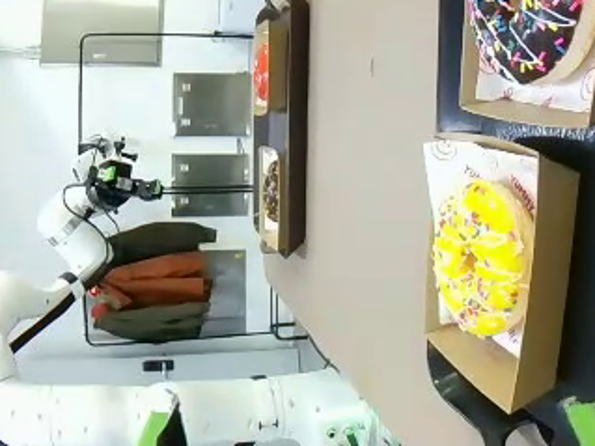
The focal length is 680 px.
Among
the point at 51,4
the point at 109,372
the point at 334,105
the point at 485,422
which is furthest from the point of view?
the point at 109,372

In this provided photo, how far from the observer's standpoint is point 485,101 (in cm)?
38.2

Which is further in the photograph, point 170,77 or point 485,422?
point 170,77

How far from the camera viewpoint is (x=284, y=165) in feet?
3.078

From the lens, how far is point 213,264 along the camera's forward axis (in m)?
4.413

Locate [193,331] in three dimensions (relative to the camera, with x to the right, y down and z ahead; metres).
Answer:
(-0.690, 0.705, 4.362)

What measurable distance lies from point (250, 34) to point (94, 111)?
1119 millimetres

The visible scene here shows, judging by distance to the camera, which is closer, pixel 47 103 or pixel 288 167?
pixel 288 167

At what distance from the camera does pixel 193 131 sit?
4.276 metres

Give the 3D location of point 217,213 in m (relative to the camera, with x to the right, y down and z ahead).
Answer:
(-0.520, -0.060, 4.354)

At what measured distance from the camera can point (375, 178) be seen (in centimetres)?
66.8

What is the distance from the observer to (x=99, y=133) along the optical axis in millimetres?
4133

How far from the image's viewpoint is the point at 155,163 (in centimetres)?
423.3

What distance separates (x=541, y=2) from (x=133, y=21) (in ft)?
13.664

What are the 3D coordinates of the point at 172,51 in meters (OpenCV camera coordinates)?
(-0.810, -1.095, 4.199)

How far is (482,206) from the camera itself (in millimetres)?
379

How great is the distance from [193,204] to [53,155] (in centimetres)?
95.4

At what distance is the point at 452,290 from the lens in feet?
1.354

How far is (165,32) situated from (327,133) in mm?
3632

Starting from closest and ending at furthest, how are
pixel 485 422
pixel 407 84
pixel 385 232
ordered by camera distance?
pixel 485 422 < pixel 407 84 < pixel 385 232

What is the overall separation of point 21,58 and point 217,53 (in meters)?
1.270

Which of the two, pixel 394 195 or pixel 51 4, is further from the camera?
pixel 51 4

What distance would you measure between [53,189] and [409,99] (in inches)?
152.56
